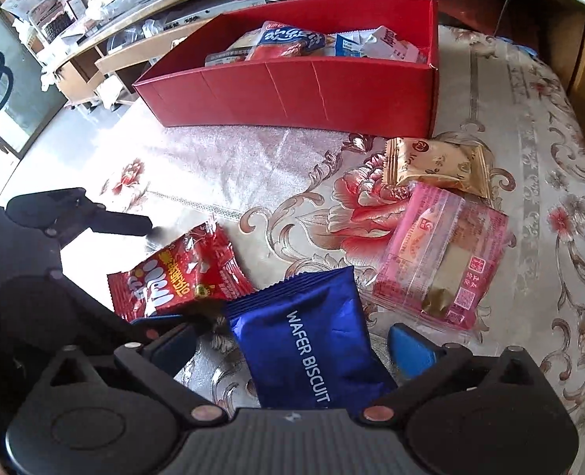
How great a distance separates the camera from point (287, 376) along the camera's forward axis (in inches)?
4.76

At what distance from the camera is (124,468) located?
3.2 cm

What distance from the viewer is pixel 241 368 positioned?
15.6cm

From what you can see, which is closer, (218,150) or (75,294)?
(75,294)

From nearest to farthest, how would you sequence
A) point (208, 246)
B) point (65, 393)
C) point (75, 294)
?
1. point (65, 393)
2. point (75, 294)
3. point (208, 246)

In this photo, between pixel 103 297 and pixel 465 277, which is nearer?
pixel 465 277

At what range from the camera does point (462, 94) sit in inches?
8.35

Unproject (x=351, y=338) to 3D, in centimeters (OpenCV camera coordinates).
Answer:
(2.6, 4.4, 12.2)

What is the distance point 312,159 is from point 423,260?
0.386 feet

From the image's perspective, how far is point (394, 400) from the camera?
2.30 inches

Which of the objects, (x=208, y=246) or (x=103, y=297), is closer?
(x=208, y=246)

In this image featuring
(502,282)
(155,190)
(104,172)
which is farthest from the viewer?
(104,172)

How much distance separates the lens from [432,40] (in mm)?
153

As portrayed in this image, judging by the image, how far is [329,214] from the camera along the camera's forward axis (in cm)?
18.8

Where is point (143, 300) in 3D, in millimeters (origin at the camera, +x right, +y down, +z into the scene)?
(-101, 41, 176)

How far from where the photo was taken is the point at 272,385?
4.73 inches

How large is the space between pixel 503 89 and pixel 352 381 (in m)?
0.29

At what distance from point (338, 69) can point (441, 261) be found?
13.3cm

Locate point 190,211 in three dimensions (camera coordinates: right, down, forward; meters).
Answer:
(-0.081, -0.022, 0.223)

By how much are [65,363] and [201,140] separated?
0.24 metres

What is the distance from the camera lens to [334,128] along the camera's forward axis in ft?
0.72

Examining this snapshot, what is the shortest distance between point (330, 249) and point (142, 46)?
0.65m

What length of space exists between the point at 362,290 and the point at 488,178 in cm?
11.9
